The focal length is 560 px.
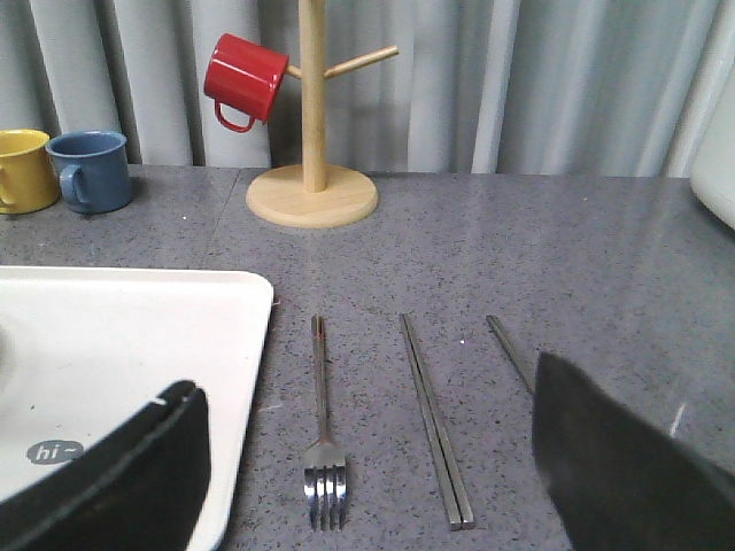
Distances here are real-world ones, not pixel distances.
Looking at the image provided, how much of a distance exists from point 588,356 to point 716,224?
0.309 meters

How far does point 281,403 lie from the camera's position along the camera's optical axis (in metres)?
0.383

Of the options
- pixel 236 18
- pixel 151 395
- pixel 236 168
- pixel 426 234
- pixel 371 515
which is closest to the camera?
pixel 371 515

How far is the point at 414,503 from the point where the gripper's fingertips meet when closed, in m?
0.233

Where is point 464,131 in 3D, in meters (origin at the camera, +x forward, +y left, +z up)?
(0.710, -0.126, 0.164)

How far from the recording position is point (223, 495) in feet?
1.034

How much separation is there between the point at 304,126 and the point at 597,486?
55.1cm

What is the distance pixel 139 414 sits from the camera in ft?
0.319

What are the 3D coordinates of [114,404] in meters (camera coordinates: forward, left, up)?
(0.375, 0.164, -0.094)

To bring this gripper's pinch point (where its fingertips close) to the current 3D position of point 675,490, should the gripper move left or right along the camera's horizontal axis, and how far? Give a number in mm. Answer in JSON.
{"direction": "right", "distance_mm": 36}

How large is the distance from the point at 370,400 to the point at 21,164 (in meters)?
0.434

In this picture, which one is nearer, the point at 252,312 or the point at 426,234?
the point at 252,312

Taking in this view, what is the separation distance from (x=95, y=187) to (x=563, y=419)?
58.2cm

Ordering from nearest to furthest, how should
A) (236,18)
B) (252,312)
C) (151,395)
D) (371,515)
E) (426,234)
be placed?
1. (371,515)
2. (151,395)
3. (252,312)
4. (426,234)
5. (236,18)

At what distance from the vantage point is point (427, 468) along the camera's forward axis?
0.343 metres

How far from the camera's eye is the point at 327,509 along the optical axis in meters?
0.317

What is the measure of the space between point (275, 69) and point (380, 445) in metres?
0.381

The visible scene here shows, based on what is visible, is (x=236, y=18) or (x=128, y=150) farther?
(x=128, y=150)

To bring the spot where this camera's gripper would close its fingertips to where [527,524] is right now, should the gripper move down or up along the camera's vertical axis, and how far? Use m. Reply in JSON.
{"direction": "down", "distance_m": 0.113}

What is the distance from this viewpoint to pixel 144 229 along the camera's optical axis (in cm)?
57.4

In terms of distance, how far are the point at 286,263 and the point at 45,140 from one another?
0.953 ft

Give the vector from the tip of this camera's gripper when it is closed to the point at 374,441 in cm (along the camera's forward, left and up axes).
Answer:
(24.2, -0.4, -8.1)

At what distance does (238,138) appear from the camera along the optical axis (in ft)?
2.334

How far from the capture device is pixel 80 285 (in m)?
0.482

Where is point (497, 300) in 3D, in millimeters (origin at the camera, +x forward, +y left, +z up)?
(493, -116, -33)

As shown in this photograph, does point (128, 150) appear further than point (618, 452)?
Yes

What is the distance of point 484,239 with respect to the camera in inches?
22.90
